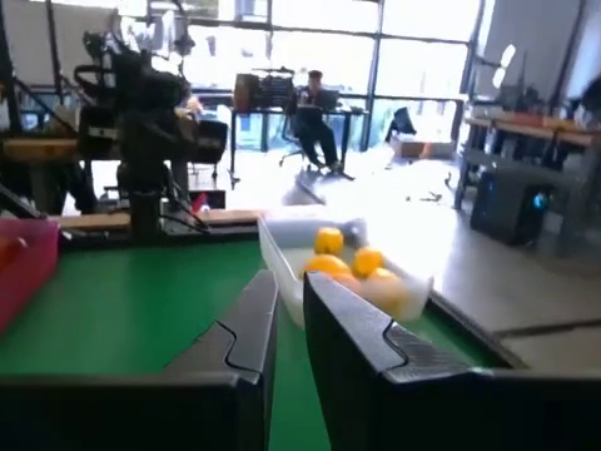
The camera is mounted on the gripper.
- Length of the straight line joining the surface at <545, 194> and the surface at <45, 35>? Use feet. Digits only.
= 12.6
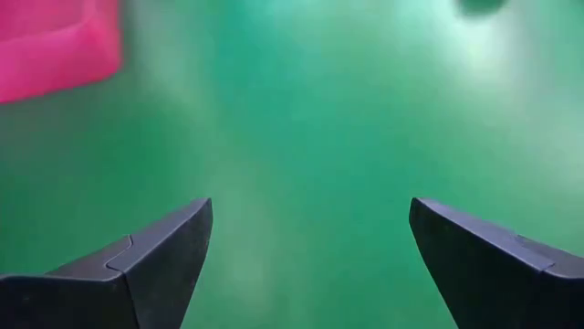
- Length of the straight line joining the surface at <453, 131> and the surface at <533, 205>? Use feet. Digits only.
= 0.3
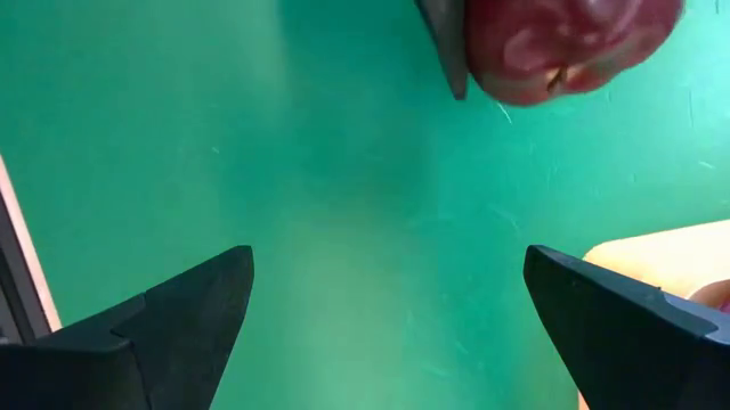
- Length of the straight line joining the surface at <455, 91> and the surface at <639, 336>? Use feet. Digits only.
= 0.4
